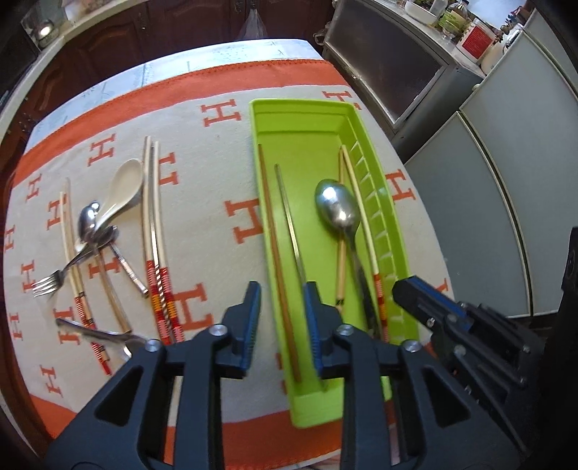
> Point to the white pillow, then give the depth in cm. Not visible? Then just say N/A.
N/A
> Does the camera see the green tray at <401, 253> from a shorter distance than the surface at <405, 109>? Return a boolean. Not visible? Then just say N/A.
true
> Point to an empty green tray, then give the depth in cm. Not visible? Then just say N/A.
N/A
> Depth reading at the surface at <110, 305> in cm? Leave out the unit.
16.2
